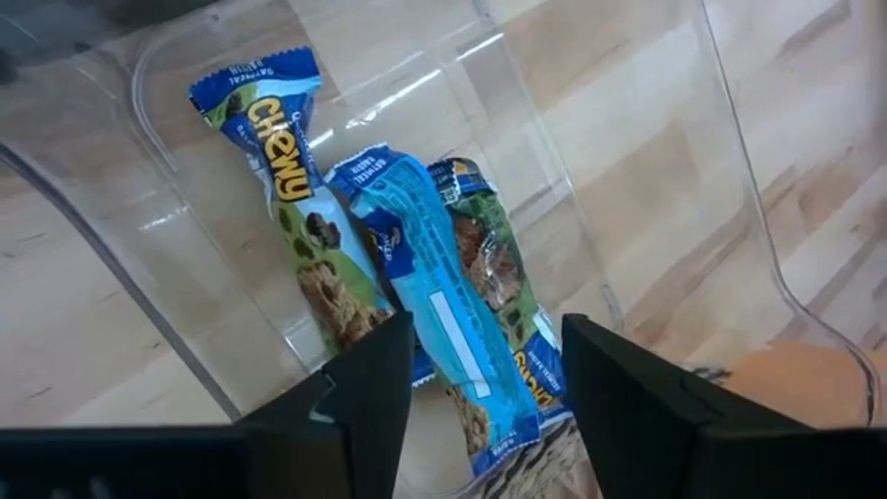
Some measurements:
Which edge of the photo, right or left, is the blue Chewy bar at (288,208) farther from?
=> Right.
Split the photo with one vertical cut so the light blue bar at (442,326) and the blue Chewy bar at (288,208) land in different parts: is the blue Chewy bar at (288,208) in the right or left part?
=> Left.
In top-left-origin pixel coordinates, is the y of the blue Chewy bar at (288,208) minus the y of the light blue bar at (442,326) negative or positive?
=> Negative.
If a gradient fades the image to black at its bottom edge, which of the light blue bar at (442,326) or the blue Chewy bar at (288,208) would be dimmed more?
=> The light blue bar.
